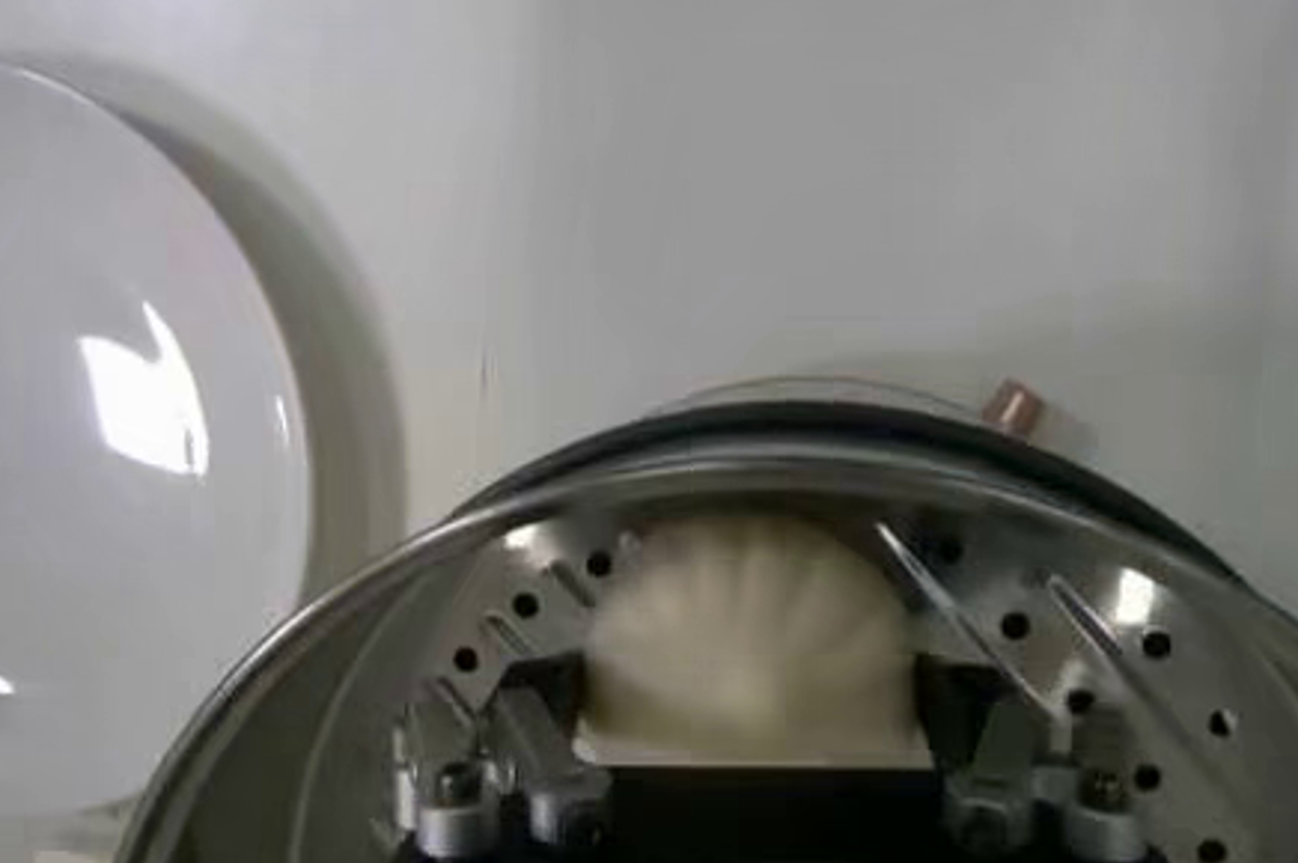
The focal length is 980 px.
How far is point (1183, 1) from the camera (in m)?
0.343
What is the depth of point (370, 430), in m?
0.406
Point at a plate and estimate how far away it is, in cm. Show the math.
Position in the image: (7, 602)
Edges: (25, 72), (25, 810)
Span in pixels = 810 - 72 = 738 px
Actual span: about 31.3 cm
Depth = focal length * actual span / span in pixels = 980 * 31.3 / 738 = 41.6 cm
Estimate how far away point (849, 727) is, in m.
0.226
